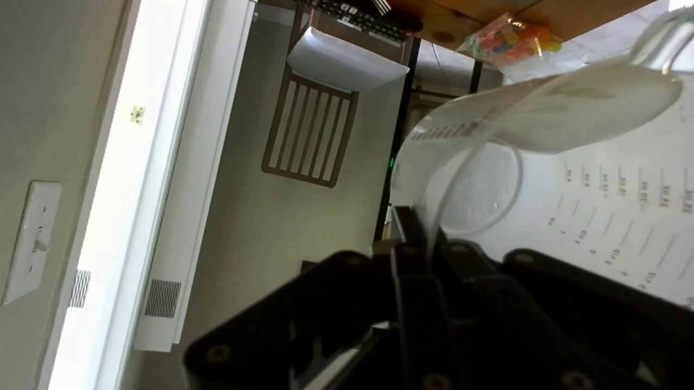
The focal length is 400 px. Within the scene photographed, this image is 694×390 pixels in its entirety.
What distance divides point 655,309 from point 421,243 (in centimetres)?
6.9

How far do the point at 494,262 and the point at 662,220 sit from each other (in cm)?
9.9

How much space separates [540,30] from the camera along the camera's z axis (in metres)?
0.437

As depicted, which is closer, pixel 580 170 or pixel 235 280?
pixel 580 170

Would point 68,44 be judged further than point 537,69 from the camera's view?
No

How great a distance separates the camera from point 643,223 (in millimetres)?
178

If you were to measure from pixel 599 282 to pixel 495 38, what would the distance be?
1.351ft

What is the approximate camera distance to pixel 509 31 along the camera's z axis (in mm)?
440

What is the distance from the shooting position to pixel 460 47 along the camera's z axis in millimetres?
501

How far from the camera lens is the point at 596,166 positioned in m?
0.187

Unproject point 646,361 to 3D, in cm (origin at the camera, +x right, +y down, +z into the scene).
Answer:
(7.1, 3.9, 9.6)

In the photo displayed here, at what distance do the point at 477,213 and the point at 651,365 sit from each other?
12.1cm

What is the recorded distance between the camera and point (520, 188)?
207 mm

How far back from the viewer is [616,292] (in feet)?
0.362

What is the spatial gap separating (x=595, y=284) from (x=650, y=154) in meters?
0.091

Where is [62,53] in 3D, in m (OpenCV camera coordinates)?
(-0.273, -0.137, 0.379)

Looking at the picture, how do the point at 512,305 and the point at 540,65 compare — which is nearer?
the point at 512,305

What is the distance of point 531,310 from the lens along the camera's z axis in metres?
0.097

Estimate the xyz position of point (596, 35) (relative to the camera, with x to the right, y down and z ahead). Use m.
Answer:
(0.264, -0.175, 0.429)

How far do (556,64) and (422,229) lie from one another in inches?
17.24

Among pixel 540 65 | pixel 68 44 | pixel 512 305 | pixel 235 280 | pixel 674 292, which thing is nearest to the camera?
pixel 512 305

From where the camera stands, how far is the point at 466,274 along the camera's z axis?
121mm

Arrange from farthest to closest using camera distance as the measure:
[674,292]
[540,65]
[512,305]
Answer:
1. [540,65]
2. [674,292]
3. [512,305]
